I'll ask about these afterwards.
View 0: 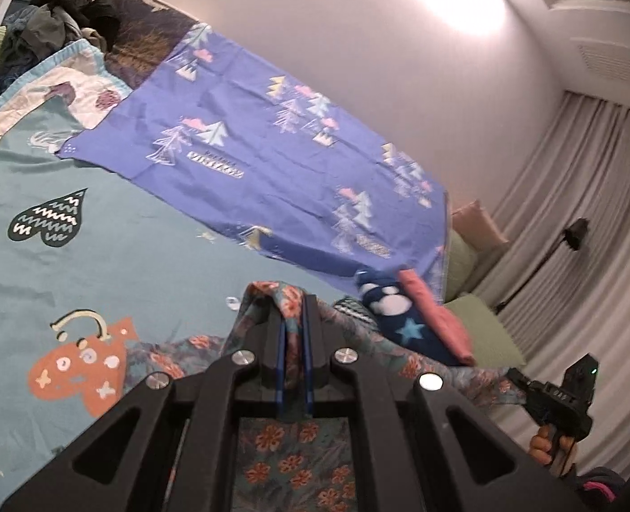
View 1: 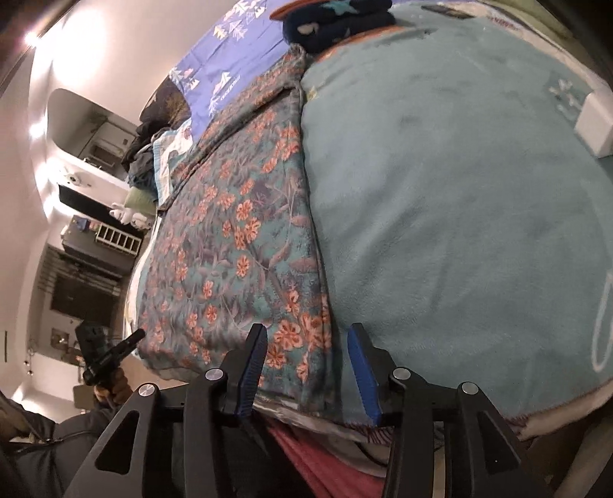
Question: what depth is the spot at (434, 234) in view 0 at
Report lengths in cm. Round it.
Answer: Approximately 125cm

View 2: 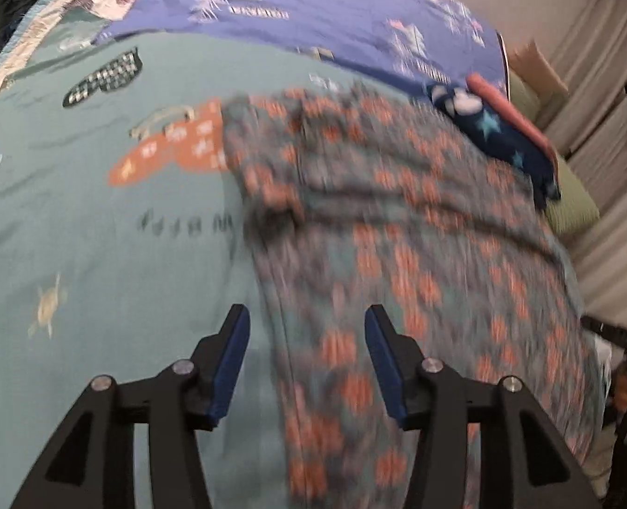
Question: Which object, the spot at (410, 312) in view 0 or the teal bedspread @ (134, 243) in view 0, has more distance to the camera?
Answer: The spot at (410, 312) in view 0

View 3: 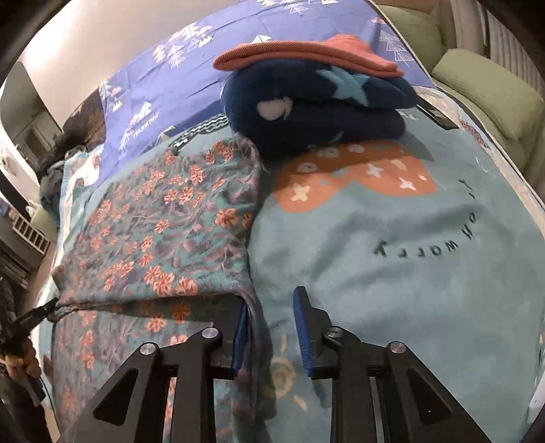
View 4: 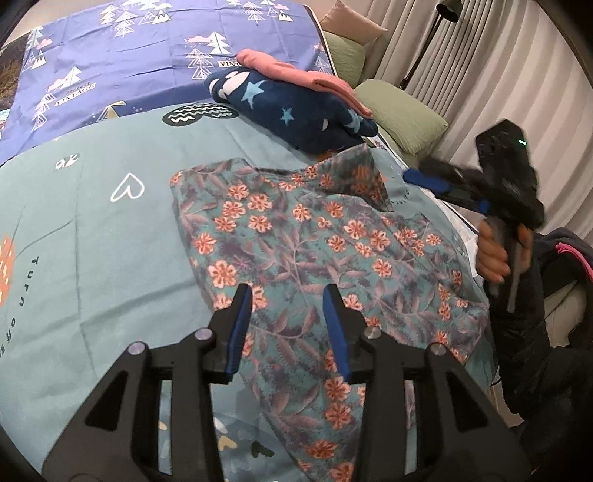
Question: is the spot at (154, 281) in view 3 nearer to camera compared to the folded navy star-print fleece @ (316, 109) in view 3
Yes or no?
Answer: Yes

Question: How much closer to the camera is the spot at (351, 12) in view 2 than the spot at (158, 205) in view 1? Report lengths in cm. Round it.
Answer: 54cm

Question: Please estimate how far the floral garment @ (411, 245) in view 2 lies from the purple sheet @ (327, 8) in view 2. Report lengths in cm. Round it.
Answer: Approximately 87cm

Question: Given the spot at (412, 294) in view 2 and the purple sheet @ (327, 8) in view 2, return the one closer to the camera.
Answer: The spot at (412, 294) in view 2

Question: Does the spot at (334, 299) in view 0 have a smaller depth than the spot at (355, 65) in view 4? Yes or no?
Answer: Yes

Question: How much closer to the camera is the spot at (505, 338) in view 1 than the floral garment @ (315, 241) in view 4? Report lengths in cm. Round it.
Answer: 13cm

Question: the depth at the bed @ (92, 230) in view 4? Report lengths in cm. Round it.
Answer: Approximately 16cm

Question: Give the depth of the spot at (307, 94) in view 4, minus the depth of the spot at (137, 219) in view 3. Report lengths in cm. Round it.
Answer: 7cm

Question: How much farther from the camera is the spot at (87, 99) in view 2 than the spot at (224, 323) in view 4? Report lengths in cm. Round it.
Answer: 19cm

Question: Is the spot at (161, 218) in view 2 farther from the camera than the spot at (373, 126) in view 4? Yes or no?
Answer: No

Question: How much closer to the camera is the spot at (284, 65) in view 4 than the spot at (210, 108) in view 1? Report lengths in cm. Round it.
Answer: 59cm

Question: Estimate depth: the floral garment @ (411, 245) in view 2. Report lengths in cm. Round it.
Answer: Approximately 20cm

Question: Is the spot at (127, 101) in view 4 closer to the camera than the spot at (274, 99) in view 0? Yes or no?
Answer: Yes

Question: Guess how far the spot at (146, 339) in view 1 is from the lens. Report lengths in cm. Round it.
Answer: Approximately 31cm

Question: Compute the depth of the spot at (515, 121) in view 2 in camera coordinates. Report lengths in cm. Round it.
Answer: Approximately 38cm

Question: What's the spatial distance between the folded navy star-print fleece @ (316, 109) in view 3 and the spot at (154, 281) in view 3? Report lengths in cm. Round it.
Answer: Approximately 20cm

